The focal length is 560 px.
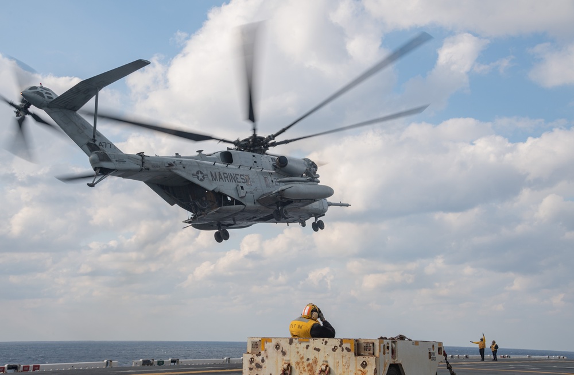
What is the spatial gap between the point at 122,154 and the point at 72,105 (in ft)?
11.2

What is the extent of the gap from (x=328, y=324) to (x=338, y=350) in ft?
2.07

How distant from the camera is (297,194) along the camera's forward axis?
100 ft

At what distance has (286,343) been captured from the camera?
32.7ft

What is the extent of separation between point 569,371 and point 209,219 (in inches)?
740

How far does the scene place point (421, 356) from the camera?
10828mm

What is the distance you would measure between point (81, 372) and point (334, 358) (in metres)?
15.4

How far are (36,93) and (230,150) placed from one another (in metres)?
10.1

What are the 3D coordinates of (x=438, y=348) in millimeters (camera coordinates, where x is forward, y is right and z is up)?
(11500, 3101, -3295)

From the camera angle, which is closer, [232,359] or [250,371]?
[250,371]

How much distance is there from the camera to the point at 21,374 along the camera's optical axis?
2067cm

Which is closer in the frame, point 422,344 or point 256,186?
point 422,344

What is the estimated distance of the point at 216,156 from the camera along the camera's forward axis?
98.5 ft

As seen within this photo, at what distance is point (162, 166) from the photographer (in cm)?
2700

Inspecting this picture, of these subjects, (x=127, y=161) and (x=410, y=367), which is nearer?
(x=410, y=367)

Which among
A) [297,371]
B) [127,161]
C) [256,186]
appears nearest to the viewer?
[297,371]

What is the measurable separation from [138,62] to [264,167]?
11.7 metres

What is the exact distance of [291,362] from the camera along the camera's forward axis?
9.82 meters

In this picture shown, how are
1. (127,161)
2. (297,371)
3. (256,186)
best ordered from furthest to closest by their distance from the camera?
1. (256,186)
2. (127,161)
3. (297,371)

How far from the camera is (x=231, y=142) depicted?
104ft

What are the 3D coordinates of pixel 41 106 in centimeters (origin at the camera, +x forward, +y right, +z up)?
(2603, -1142, 376)

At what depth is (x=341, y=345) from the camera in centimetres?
938

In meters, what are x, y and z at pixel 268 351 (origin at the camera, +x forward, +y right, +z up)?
(10.23, -0.33, -2.99)
